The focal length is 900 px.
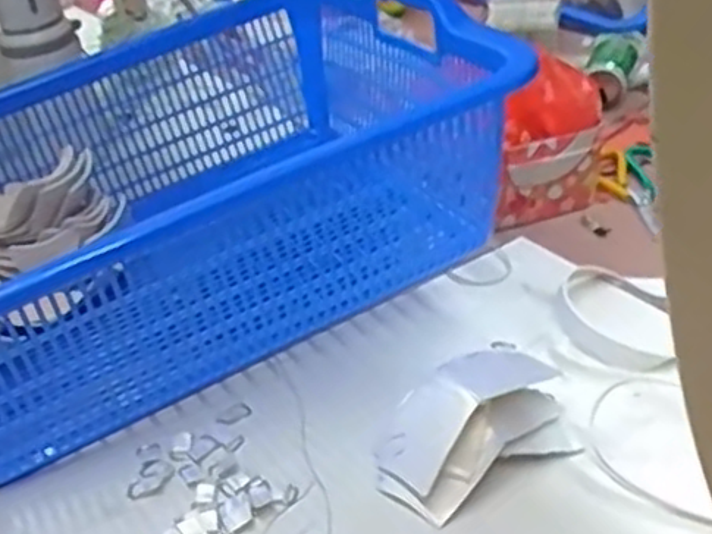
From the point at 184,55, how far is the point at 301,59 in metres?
0.125

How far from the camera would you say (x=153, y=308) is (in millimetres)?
596

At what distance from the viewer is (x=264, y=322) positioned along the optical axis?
0.654 m

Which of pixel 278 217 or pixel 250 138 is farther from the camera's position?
pixel 250 138

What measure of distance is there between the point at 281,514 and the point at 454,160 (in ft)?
0.923

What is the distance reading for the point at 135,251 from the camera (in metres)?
0.563

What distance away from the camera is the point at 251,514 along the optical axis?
1.908 ft

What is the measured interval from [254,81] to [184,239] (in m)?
0.399

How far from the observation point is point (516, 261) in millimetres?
809

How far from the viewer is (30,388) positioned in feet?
1.859

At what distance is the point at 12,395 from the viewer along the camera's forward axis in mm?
561

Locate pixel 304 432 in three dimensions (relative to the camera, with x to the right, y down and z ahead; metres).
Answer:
(-0.037, 0.119, 0.648)

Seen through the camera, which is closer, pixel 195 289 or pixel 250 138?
pixel 195 289

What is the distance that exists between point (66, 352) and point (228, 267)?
0.120m

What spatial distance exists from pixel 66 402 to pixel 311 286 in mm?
189

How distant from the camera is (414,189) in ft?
2.180

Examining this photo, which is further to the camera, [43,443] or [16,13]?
[16,13]

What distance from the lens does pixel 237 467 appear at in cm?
61.9

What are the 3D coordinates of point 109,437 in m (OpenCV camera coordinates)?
(-0.179, 0.124, 0.646)

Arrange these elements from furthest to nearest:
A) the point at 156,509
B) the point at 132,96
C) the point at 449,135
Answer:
the point at 132,96 → the point at 449,135 → the point at 156,509

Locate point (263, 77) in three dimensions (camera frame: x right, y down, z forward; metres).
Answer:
(-0.097, -0.199, 0.941)

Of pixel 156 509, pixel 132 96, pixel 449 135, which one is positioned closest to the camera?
pixel 156 509

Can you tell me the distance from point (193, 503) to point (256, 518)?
0.150ft
